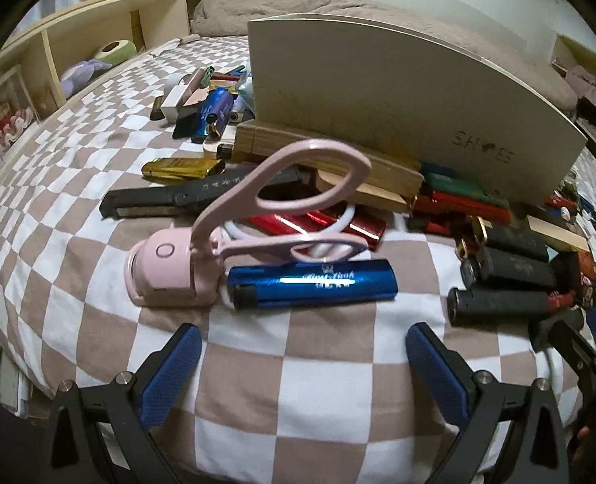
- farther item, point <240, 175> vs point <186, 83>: point <186, 83>
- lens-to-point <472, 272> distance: 4.5 in
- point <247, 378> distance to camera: 3.6 in
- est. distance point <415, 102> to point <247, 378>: 7.3 in
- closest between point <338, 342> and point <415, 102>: point <338, 342>
